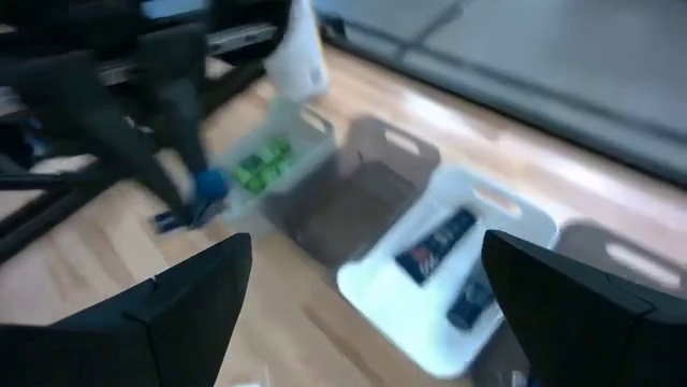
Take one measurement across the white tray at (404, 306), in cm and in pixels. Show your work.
Physical size ≈ 20.3 cm
Edge pixels: (390, 339), (497, 185)
Apparent size = √((497 - 390)² + (339 - 185)²) = 188 px
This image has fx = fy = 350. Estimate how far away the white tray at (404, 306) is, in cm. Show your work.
Depth = focal length · physical size / apparent size = 350 · 20.3 / 188 = 37.8 cm
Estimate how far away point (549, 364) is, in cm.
8.0
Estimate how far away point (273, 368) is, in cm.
38.2
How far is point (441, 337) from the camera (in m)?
0.367
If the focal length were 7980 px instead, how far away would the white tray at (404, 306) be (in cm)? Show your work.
Depth = focal length · physical size / apparent size = 7980 · 20.3 / 188 = 861.7 cm
